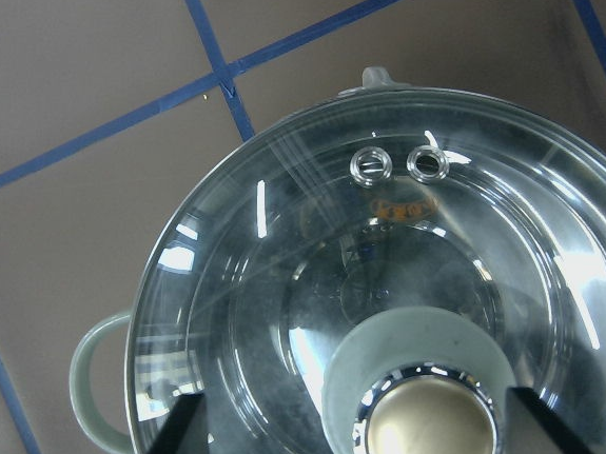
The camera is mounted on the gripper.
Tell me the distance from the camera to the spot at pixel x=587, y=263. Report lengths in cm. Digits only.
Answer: 22.2
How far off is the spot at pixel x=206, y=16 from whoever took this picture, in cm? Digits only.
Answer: 34.1
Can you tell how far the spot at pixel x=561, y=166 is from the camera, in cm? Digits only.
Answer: 20.0
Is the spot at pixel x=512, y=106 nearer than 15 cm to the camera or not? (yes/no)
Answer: No.
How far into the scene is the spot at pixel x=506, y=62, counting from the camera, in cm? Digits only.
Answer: 32.0
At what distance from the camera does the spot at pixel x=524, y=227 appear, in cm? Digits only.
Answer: 24.2
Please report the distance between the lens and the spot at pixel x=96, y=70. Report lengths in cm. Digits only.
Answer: 35.1
